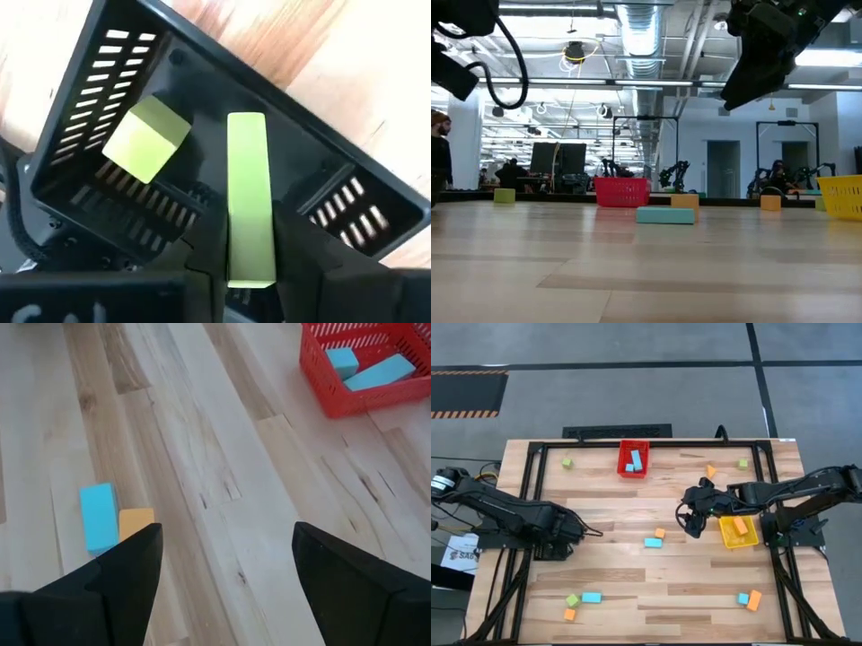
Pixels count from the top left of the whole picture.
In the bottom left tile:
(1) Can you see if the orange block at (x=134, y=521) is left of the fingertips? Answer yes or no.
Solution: yes
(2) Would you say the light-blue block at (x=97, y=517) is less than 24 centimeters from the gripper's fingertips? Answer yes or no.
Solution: yes
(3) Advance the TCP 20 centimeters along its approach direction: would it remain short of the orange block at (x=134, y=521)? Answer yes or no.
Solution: no
